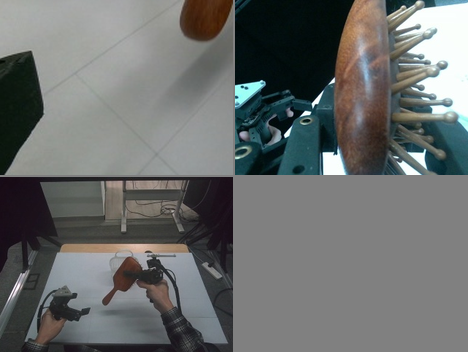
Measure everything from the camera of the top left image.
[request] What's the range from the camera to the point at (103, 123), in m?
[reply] 0.203 meters.
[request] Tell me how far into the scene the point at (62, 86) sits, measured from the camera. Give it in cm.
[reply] 21.6 centimeters.
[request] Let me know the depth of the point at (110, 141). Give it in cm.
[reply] 19.7 centimeters.
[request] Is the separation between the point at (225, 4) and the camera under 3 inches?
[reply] Nope.
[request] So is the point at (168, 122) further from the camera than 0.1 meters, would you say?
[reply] Yep.
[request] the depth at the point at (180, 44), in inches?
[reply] 9.6 inches.
